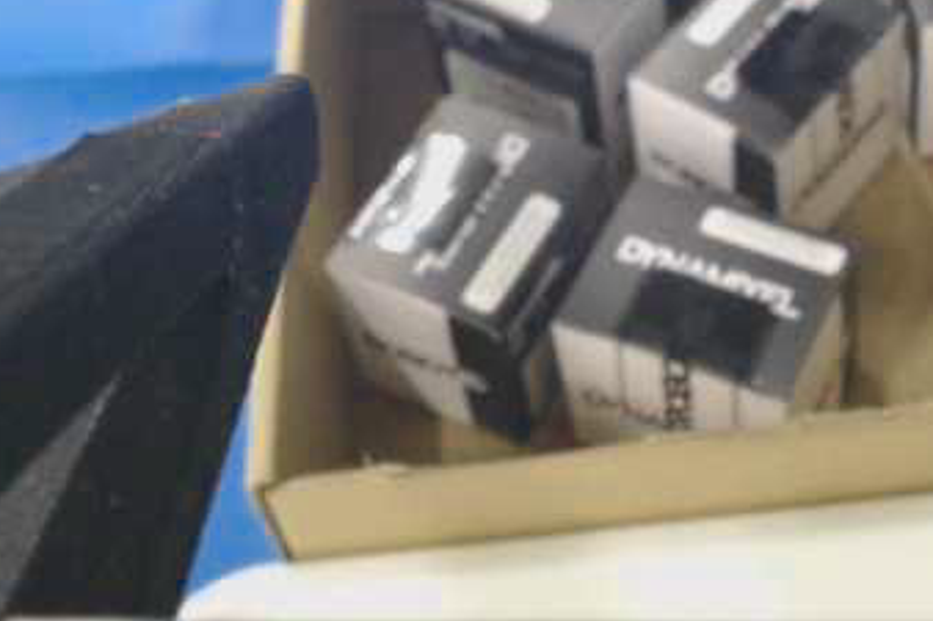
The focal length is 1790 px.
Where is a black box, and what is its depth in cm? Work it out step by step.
Pixel: (702, 324)
Endpoints: (561, 310), (843, 310)
Size in the image = 843 − 561 = 282 px
True size ≈ 6.4 cm
Depth = focal length × true size / size in the image = 1790 × 6.4 / 282 = 40.6 cm
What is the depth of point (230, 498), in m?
0.449
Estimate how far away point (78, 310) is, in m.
0.104
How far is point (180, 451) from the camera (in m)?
0.126
